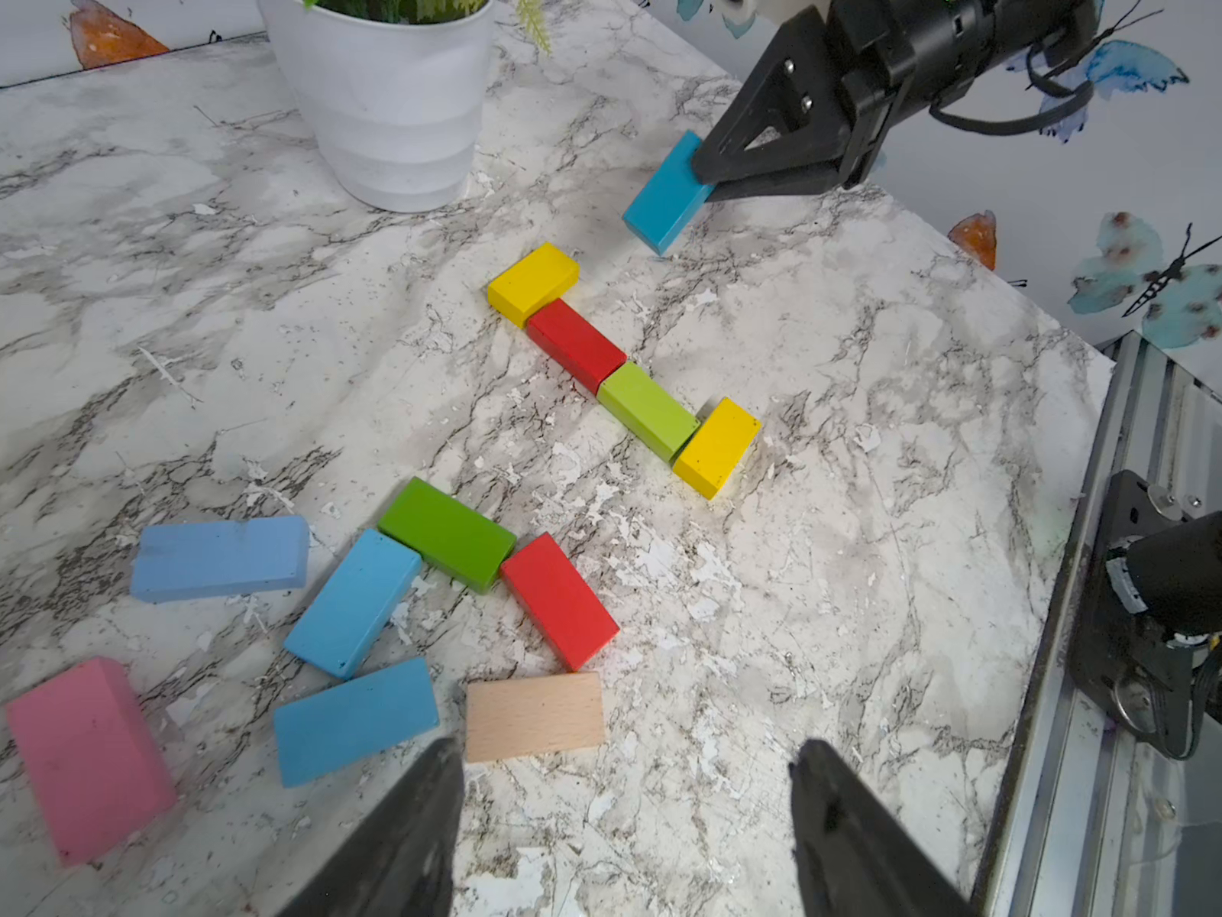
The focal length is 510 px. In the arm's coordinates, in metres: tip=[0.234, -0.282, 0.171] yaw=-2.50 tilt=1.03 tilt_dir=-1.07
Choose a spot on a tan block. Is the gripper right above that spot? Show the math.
Tan block: pixel (535, 715)
Where the gripper would land: (539, 783)
Gap right in the image ≈ -0.005 m
Gap up in the image ≈ 0.024 m
Image right, in the arm's axes = (cos(yaw), sin(yaw)) = (cos(-2.50), sin(-2.50)) = (-0.801, -0.598)
Image up, in the arm's axes = (-sin(yaw), cos(yaw)) = (0.598, -0.801)
Move = gap right * image right + gap up * image up = -0.005 * (-0.801, -0.598) + 0.024 * (0.598, -0.801) = (0.018, -0.016) m
Goal = tip + move = (0.234, -0.282) + (0.018, -0.016) = (0.252, -0.298) m
Length of the move = sqrt(0.018^2 + (-0.016)^2) = 0.024 m
Lined up (within 0.02 m)? 0.024 >= 0.02, so no
